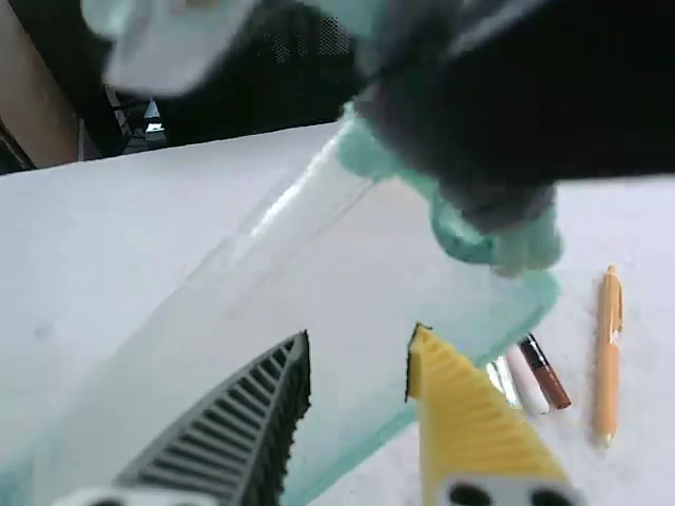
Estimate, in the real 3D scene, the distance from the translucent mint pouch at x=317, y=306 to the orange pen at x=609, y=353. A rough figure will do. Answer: 7 in.
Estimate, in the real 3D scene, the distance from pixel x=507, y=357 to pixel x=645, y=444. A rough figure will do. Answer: 3 in.
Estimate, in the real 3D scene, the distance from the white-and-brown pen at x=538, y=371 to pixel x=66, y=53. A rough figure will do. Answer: 55 in.
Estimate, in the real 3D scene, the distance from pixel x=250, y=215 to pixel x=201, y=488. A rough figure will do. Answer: 13 in.
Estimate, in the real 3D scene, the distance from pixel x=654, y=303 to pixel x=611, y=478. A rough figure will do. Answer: 6 in.
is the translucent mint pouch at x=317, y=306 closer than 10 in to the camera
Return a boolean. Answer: False
